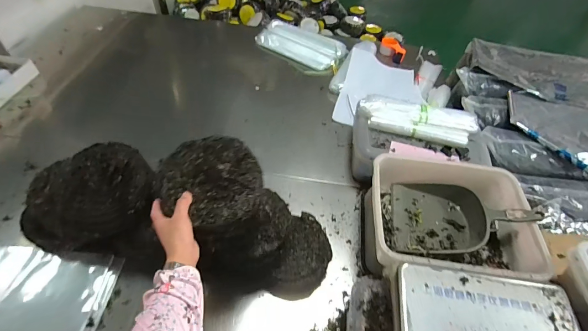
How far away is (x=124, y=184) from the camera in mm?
711

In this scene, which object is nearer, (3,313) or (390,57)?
(3,313)

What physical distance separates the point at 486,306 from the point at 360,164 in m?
0.582

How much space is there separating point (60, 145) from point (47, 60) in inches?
18.27

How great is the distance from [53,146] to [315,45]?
4.781 ft

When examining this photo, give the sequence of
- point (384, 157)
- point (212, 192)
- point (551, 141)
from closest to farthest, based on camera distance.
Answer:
point (212, 192)
point (384, 157)
point (551, 141)

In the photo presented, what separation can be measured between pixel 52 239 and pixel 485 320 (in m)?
1.024

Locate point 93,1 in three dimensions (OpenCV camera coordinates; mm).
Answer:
(-1351, -1099, 2091)

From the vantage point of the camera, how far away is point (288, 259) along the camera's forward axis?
2.656ft

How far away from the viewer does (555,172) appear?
3.338 ft

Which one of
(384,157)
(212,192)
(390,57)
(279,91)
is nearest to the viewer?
(212,192)

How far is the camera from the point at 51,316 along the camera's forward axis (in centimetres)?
76.6

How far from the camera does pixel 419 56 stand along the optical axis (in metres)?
1.618

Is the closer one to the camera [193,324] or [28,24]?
[193,324]

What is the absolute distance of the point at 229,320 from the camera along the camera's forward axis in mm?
796

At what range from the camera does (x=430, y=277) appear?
1.985 feet

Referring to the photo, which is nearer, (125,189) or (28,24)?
(125,189)

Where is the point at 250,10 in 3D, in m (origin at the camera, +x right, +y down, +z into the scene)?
(-0.360, -1.288, 2.583)

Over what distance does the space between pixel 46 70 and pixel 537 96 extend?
209.7cm

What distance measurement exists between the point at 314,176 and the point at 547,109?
904mm

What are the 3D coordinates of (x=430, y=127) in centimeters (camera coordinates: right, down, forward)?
(43.8, -12.3, 99.9)

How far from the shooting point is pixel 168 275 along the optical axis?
461 millimetres

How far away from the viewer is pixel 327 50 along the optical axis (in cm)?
153.2
